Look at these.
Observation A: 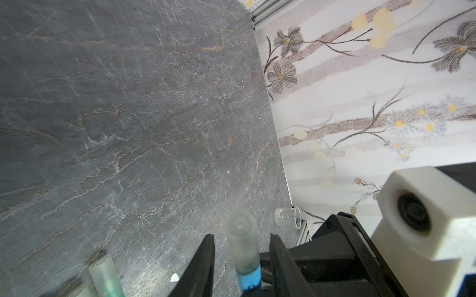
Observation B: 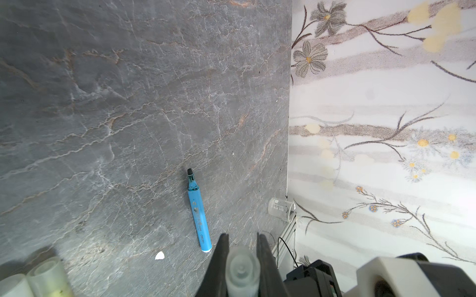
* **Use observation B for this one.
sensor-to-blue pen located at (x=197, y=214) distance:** 8 inches
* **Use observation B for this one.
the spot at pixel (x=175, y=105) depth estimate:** 7 inches
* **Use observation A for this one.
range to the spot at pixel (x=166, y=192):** 8 inches
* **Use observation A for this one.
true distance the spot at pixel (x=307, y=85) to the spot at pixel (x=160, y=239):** 22 inches
